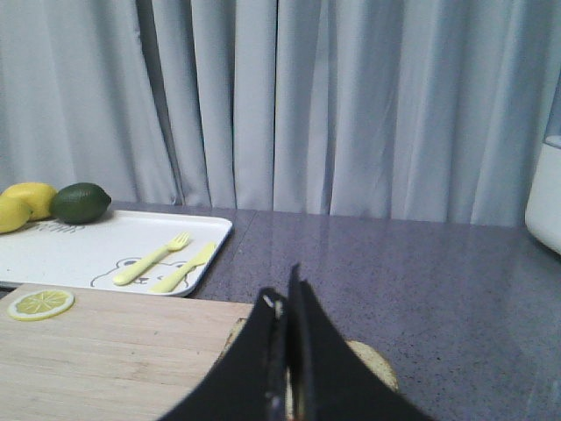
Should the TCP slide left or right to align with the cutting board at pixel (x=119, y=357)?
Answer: left
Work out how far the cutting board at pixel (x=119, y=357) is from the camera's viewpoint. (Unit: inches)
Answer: 14.5 inches
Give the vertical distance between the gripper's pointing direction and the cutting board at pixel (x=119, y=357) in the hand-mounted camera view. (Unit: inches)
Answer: down: 7.2 inches
